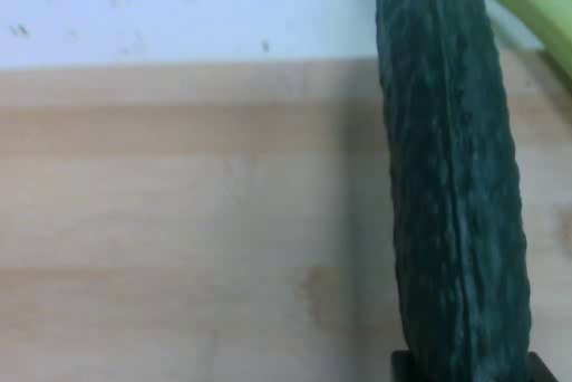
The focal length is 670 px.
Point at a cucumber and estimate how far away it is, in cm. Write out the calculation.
Location: (459, 238)
Opposite edges: (395, 249), (524, 239)
Apparent size = sqrt((524 - 395)^2 + (249 - 239)^2) = 129 px
Real size ≈ 3.1 cm
Depth = focal length * real size / apparent size = 670 * 3.1 / 129 = 16.1 cm
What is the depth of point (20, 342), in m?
0.26
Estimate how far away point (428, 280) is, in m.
0.16
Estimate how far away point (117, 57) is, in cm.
30.0
